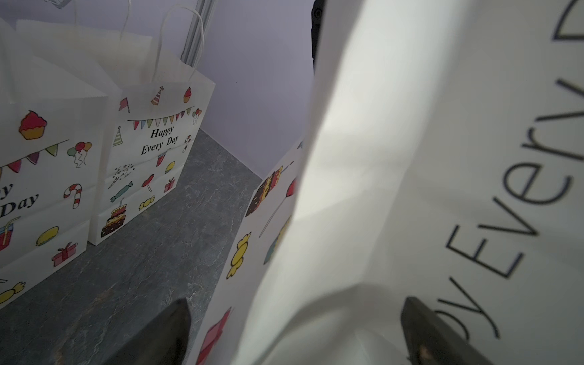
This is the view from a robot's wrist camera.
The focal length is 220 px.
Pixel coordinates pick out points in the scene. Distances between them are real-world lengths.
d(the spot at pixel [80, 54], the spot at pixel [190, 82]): 138 millimetres
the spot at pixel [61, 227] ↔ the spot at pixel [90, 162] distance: 96 millimetres
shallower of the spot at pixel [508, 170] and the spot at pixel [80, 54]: the spot at pixel [508, 170]
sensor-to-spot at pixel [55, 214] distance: 269 millimetres
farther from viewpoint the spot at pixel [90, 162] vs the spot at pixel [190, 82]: the spot at pixel [190, 82]
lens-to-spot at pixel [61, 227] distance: 290 millimetres
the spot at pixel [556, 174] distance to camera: 60 millimetres
